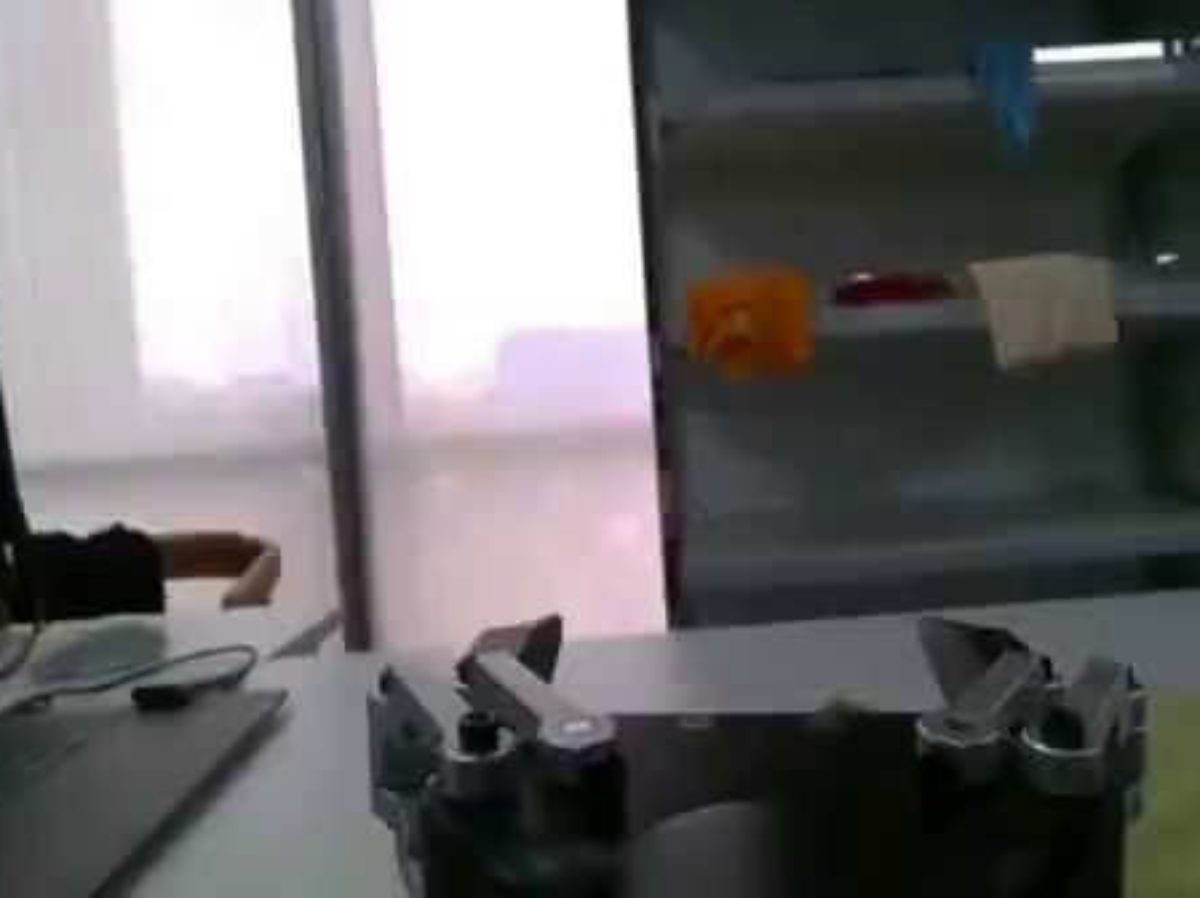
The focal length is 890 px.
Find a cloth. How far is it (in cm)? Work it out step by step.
Position in the image: (1046, 292)
Edges: (990, 318), (1113, 284)
Span in pixels = sqrt((1113 - 990)**2 + (318 - 284)**2) = 128 px
Actual span ~ 19.8 cm
Distance from the camera = focal length * actual span / span in pixels = 890 * 19.8 / 128 = 137.7 cm
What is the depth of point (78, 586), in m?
1.60
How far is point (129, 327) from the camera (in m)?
1.89
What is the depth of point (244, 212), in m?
1.89
